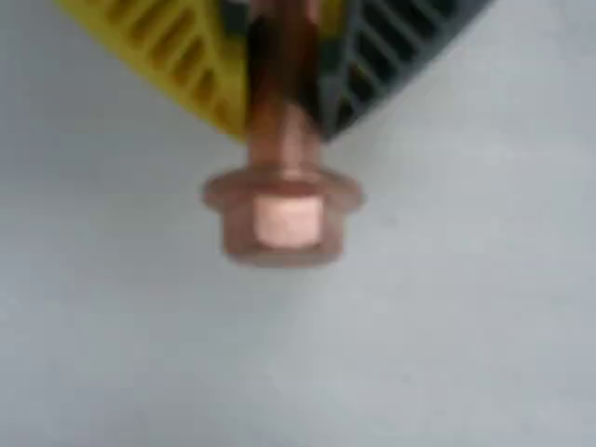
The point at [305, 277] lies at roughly 17 centimeters from the camera.
